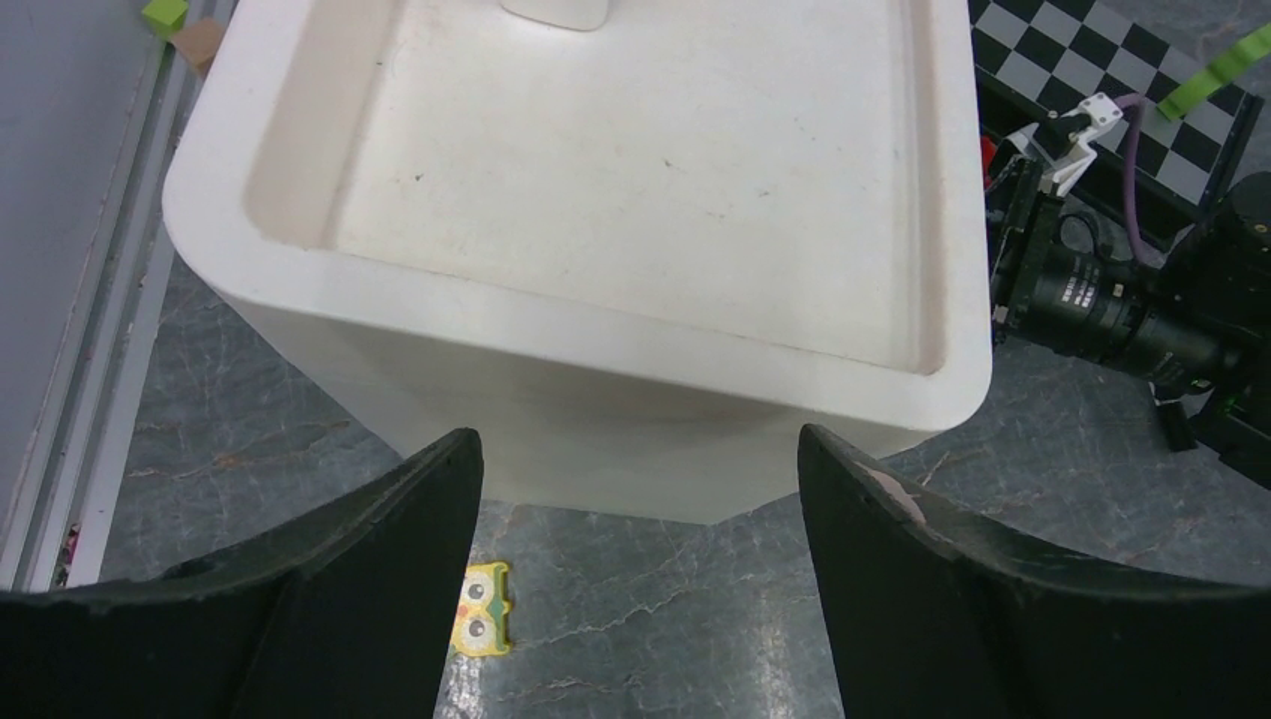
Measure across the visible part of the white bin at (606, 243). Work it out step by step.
True span ≈ 19.2 cm
Edges: (186, 261), (985, 261)
Span in the image = 985 − 186 = 799 px
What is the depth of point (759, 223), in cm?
18.6
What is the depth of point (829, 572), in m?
0.12
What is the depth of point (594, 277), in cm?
17.4
